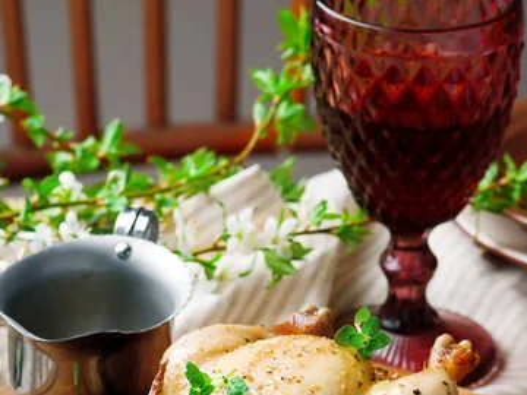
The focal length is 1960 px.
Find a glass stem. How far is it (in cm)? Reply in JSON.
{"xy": [407, 284], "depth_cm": 84.5}
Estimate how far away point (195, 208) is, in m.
0.903
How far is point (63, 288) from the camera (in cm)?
75.2
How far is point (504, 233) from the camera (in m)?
0.889
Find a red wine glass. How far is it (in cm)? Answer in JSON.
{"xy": [415, 111], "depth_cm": 78.4}
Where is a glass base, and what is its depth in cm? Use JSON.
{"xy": [425, 340], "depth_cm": 84.1}
